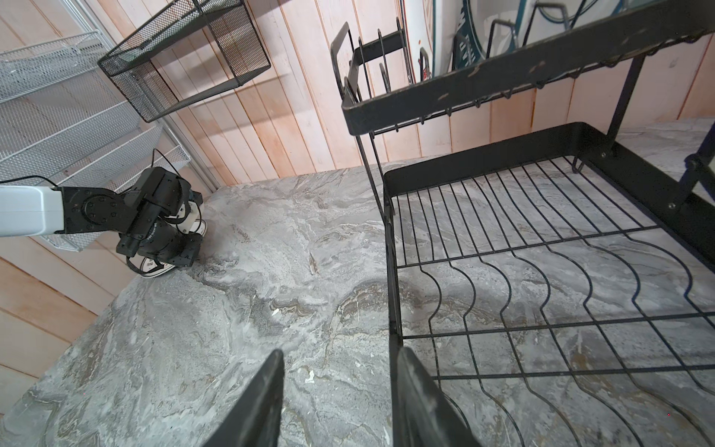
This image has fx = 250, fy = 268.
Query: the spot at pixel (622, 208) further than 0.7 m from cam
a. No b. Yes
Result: a
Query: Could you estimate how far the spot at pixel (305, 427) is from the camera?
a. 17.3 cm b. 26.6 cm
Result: b
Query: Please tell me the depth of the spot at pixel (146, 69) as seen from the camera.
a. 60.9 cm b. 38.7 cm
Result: a
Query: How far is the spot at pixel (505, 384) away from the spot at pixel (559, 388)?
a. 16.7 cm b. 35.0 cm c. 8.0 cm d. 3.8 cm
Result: d
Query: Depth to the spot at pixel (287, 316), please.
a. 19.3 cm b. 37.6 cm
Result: b
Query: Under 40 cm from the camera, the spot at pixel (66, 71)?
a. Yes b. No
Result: b
